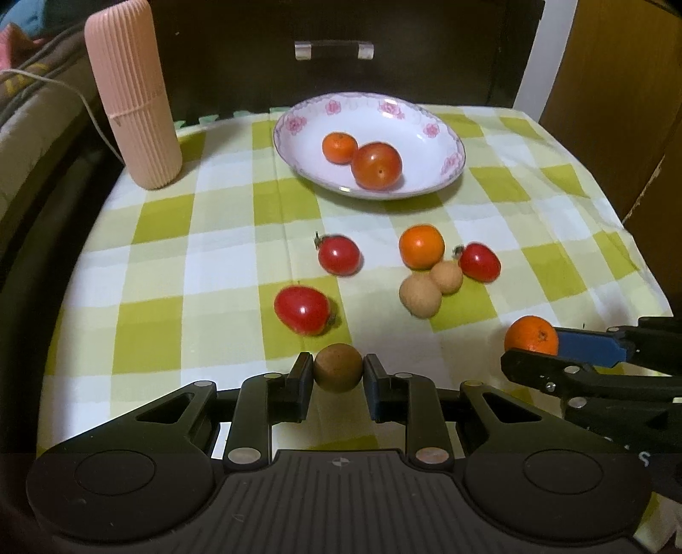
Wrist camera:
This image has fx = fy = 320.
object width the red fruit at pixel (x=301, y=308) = 1.4 in
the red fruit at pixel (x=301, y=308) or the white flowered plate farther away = The white flowered plate
